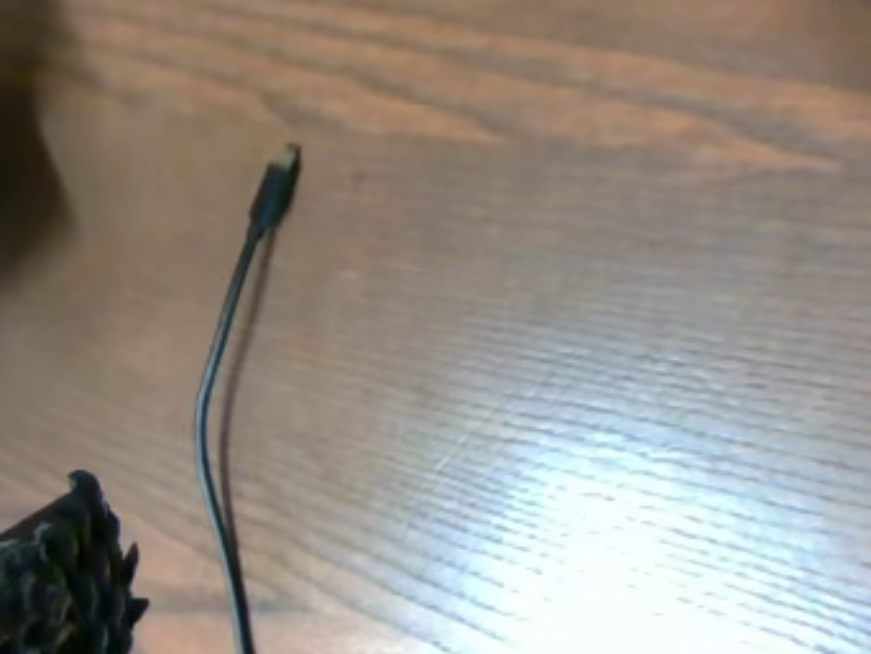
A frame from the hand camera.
Were the photo reflected across its vertical midline, where would the black connector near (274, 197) end up, left or right?
right
If I pad the canvas so the black connector ends up centred, which side needs no padding, right or left?
right
